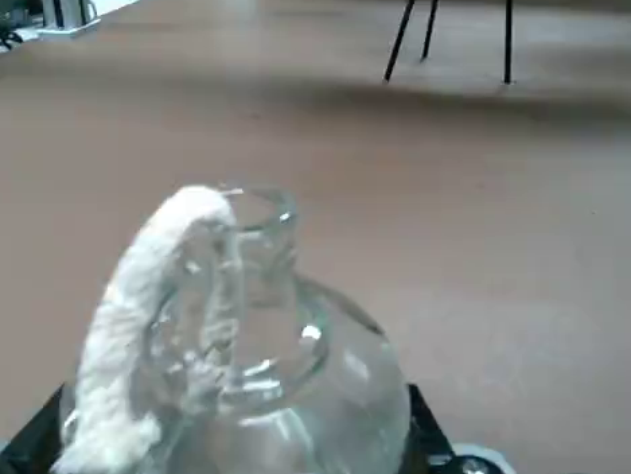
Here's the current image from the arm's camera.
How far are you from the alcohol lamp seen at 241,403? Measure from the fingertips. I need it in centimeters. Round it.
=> I'd put it at 5 cm.
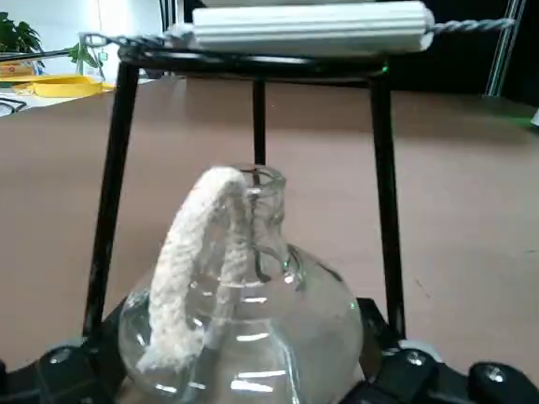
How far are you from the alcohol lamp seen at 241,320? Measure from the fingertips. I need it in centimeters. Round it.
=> I'd put it at 3 cm.
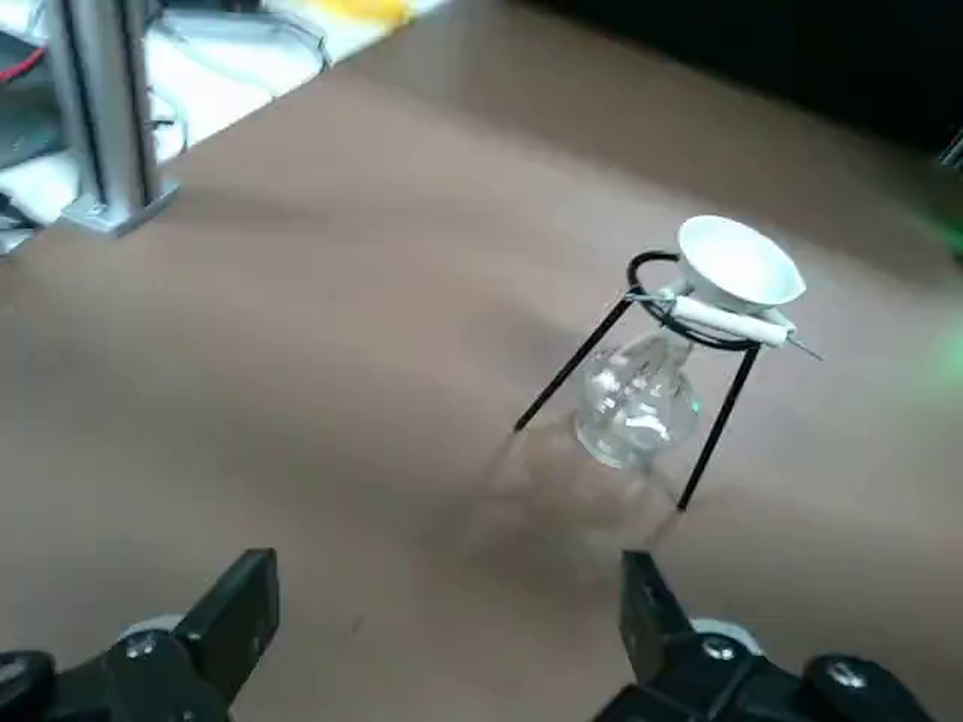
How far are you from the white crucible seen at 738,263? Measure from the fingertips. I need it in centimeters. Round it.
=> I'd put it at 21 cm.
